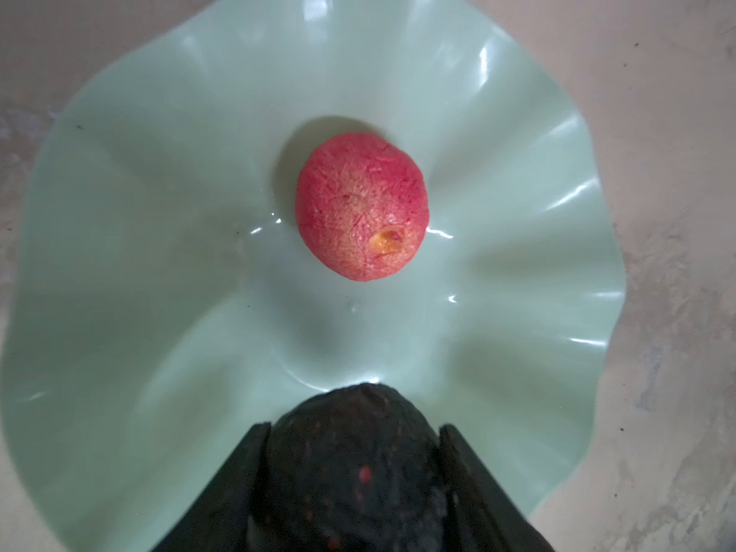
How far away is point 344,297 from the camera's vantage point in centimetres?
16.7

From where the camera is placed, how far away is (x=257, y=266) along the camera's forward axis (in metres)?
0.144

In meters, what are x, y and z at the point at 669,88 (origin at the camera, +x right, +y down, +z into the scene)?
(0.237, -0.138, 0.252)

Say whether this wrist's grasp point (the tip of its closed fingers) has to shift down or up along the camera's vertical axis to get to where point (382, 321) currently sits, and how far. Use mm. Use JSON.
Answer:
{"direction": "up", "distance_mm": 24}

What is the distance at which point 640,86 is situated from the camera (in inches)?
9.44

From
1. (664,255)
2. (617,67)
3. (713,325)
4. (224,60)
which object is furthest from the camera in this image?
(713,325)

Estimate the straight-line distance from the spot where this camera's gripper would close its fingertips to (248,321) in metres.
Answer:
0.079

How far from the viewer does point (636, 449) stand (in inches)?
11.13

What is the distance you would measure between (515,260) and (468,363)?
6.2cm

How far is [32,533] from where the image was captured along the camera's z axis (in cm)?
13.1

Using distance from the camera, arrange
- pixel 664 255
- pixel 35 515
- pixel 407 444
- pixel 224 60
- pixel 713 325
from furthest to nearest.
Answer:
pixel 713 325
pixel 664 255
pixel 35 515
pixel 224 60
pixel 407 444

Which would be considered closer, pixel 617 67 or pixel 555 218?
pixel 555 218

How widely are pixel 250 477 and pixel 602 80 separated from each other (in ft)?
0.994

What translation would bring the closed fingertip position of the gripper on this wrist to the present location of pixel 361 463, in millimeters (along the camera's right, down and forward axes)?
(4, -8, -23)

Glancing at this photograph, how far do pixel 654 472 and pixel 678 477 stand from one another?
38 millimetres

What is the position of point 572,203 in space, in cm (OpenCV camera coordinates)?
(9.6, -3.2, 15.0)

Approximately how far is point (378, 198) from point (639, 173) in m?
0.252

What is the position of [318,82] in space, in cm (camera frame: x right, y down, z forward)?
(-1.9, -6.7, 11.1)

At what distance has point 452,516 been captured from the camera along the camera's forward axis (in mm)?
71

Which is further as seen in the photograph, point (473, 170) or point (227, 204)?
point (473, 170)

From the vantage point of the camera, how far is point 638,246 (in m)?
0.257

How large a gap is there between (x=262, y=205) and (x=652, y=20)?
0.317 m

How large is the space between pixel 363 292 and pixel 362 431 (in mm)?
98

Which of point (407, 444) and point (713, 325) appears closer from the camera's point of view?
point (407, 444)

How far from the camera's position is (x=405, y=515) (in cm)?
6.9

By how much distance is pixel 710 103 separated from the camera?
0.273 m

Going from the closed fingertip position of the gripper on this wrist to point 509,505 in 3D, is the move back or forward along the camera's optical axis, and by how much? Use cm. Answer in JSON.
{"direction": "back", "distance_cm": 3.0}
